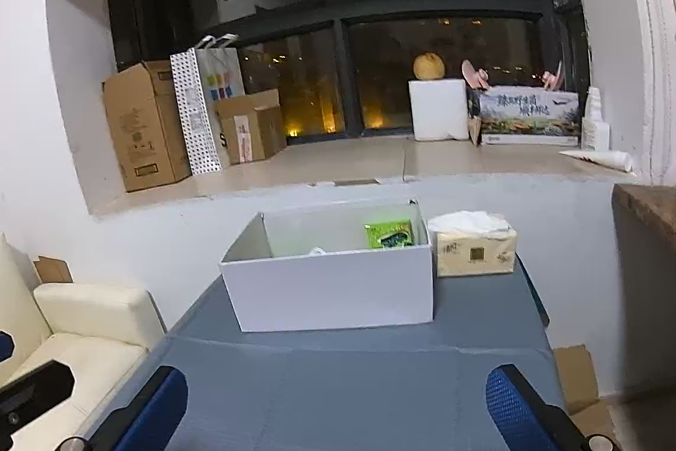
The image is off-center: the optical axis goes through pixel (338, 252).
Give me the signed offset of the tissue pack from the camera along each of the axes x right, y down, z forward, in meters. (0.231, -0.022, 0.553)
